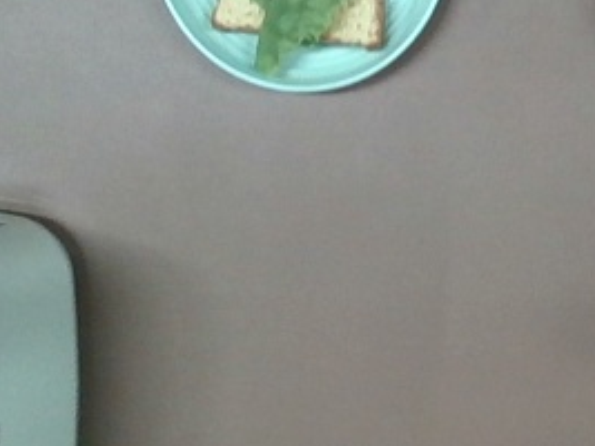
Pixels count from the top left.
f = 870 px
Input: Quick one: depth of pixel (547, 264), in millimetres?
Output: 594 millimetres
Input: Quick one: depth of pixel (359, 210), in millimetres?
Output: 620 millimetres
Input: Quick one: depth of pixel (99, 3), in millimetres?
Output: 641 millimetres
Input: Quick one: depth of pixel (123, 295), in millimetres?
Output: 672 millimetres
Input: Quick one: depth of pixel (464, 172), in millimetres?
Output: 599 millimetres
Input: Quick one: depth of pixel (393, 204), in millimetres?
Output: 614 millimetres
